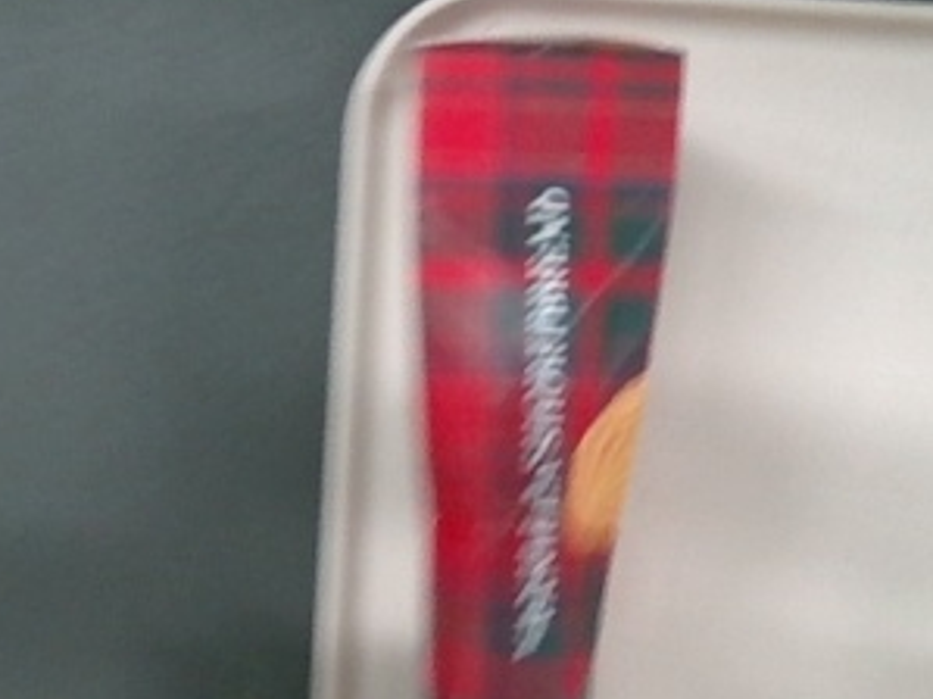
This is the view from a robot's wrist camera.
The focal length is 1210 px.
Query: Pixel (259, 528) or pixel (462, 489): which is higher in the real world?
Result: Pixel (462, 489) is higher.
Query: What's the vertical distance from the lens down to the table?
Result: The camera is at 290 millimeters.
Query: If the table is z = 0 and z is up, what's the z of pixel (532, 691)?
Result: Its height is 89 millimeters.
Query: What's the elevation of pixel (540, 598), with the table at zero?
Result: It's 89 millimeters up.
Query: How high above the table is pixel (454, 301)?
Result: It's 85 millimeters up.
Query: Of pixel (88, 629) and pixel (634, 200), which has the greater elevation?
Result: Pixel (634, 200) is higher.
